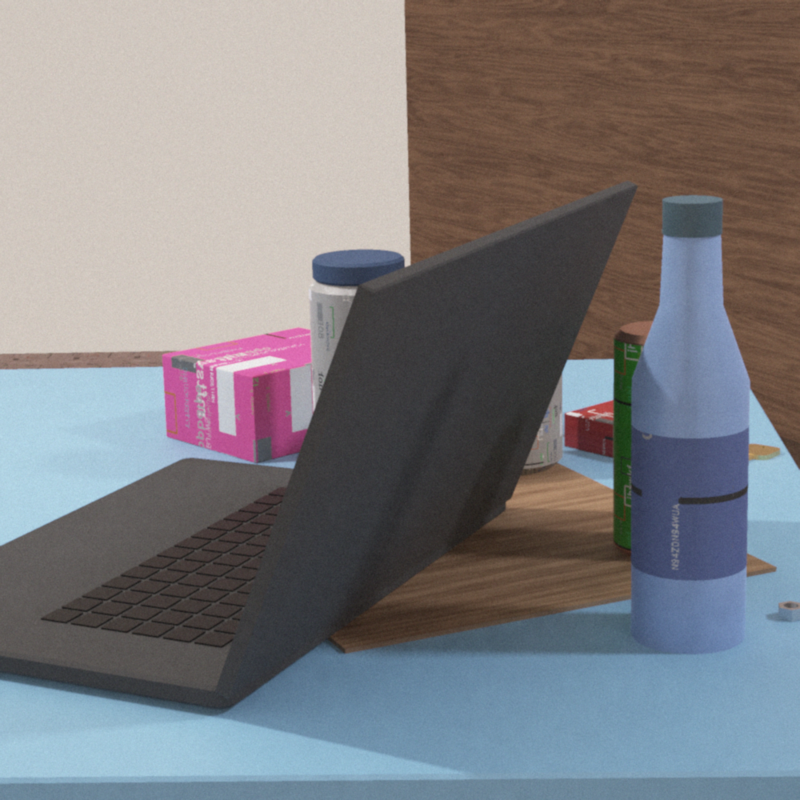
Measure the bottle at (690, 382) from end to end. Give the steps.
Real size ≈ 23.5 cm
Edge pixels: (690, 195), (690, 654)
Apparent size = 654 - 195 = 459 px
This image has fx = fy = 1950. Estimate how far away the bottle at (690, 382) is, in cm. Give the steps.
Distance from the camera = focal length * real size / apparent size = 1950 * 23.5 / 459 = 99.8 cm
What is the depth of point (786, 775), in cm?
86.6
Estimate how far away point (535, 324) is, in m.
1.108
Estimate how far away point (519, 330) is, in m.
1.085
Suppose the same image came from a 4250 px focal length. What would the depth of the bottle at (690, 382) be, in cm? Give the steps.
Distance from the camera = focal length * real size / apparent size = 4250 * 23.5 / 459 = 217.6 cm
